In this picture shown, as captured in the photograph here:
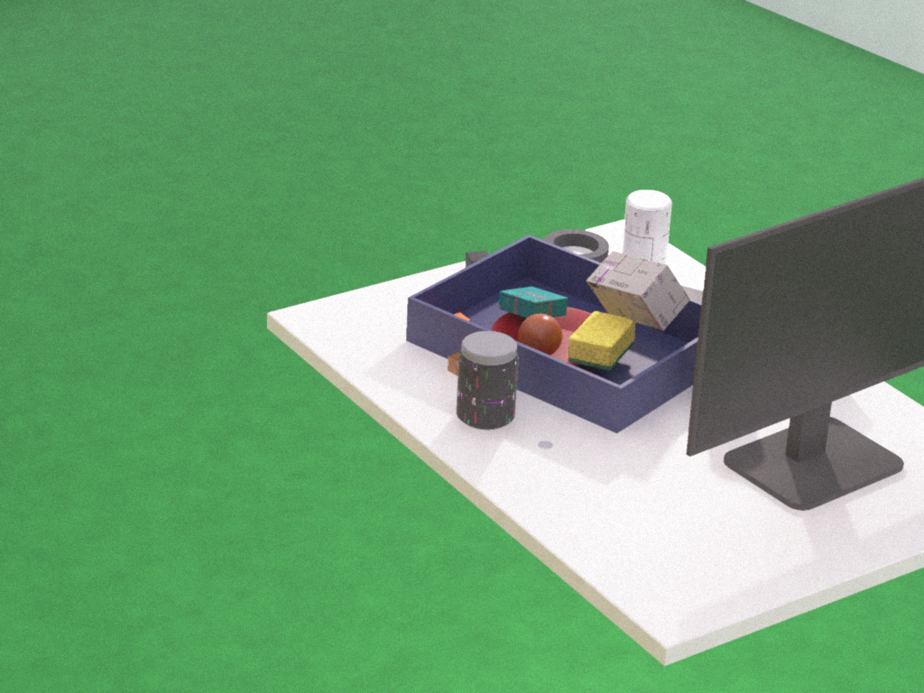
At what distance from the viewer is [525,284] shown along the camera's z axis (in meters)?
3.839

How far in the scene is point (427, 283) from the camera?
383.3 cm

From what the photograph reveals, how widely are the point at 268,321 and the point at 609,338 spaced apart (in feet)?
1.802

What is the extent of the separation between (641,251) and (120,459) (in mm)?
1418

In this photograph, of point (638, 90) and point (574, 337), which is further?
point (638, 90)

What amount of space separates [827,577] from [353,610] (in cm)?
145.4

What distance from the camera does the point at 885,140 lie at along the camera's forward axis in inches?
252.98

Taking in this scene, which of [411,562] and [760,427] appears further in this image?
[411,562]

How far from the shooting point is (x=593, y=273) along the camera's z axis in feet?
11.876

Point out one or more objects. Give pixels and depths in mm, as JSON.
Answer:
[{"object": "sponge", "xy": [601, 340], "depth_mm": 3551}]

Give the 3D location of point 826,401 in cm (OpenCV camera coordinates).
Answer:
(51.1, 7.8, 334.9)

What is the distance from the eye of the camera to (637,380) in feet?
11.295

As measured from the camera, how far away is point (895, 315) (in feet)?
11.032

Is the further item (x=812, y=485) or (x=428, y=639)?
(x=428, y=639)

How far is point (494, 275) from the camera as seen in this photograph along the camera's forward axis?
3.784m

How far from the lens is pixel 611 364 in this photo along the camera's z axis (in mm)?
3550

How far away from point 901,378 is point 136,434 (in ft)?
5.516

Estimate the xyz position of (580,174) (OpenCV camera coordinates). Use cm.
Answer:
(30.5, -44.2, 614.8)
